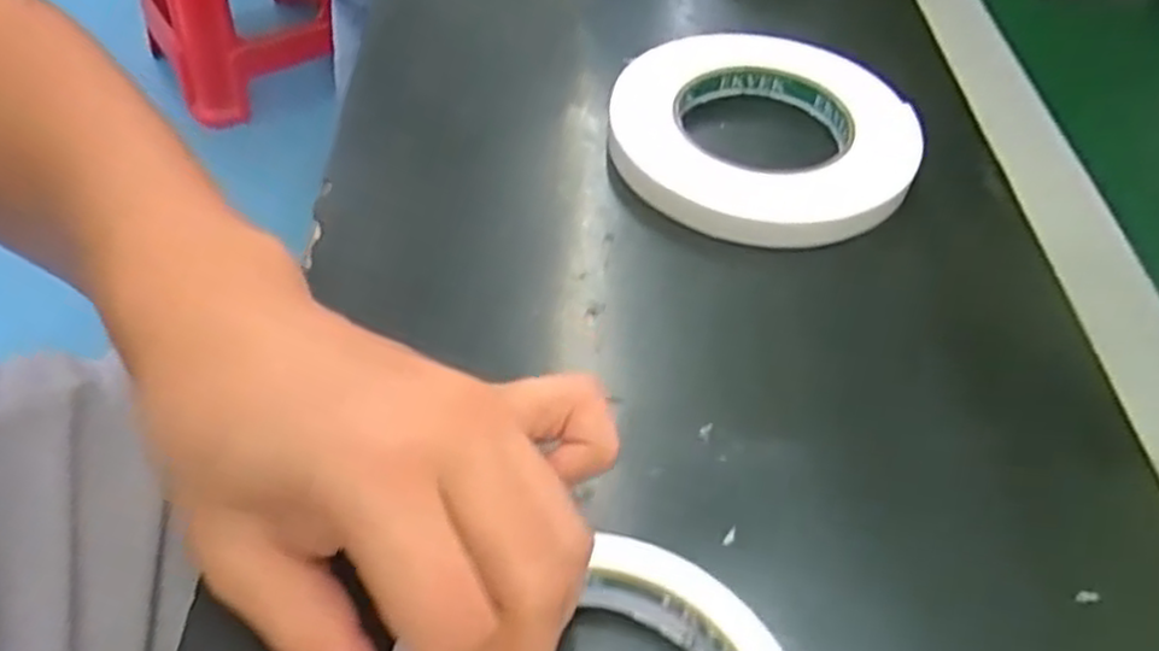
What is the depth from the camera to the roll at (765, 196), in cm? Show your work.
Edge pixels: (608, 107), (916, 176)
Physical size across the line of sight ≈ 14.5 cm
Size in pixels = sqrt((916 - 608)^2 + (176 - 107)^2) = 316 px
Focal length ≈ 850 px
Distance = focal length * physical size / size in pixels = 850 * 14.5 / 316 = 39.0 cm
